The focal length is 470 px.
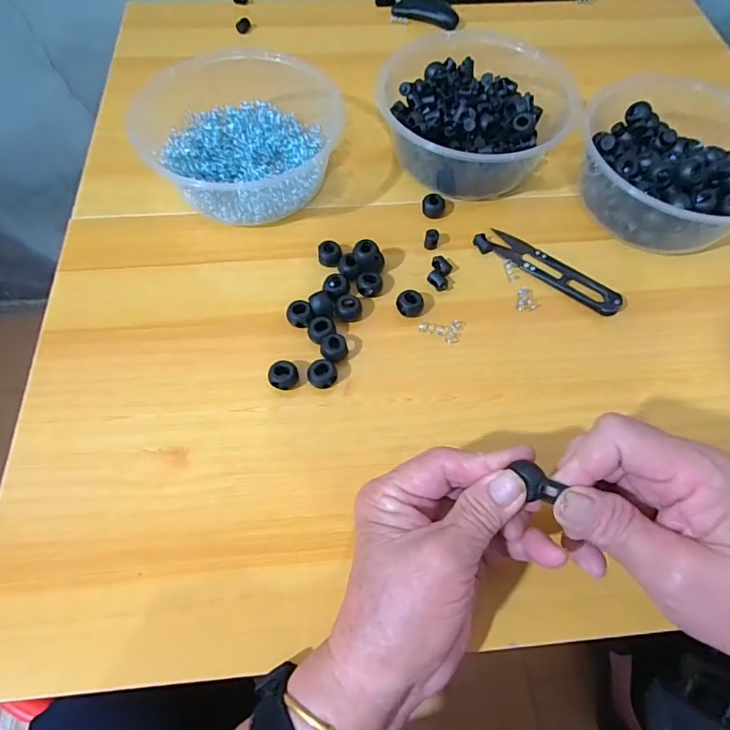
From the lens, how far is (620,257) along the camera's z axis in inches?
13.27

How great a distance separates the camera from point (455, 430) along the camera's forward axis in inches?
10.87

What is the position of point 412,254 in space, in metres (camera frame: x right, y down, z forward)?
(0.033, -0.078, 0.334)

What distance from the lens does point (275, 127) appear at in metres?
0.360

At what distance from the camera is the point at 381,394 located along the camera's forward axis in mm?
286

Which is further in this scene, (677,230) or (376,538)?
(677,230)

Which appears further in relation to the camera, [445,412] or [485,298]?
[485,298]

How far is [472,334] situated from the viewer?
30.6cm

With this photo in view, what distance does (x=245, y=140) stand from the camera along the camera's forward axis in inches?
13.85

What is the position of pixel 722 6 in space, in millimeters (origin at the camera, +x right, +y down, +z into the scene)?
(389, -390, 513)

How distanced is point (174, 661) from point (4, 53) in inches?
24.80

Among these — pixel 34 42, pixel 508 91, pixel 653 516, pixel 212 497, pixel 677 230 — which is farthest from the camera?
pixel 34 42

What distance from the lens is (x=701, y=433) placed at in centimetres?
28.0

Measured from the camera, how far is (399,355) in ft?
0.982

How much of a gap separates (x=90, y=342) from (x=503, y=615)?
28.3cm

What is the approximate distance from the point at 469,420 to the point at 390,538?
10.6 centimetres

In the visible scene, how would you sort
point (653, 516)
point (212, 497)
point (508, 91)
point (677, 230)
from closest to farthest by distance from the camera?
point (653, 516)
point (212, 497)
point (677, 230)
point (508, 91)

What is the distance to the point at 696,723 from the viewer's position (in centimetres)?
17.4

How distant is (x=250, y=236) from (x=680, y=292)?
11.84 inches

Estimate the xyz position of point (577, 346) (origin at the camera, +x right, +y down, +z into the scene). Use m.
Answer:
(0.137, -0.012, 0.304)

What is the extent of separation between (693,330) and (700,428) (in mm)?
67

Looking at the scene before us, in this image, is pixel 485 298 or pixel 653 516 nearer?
pixel 653 516

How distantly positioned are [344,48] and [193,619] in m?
0.491
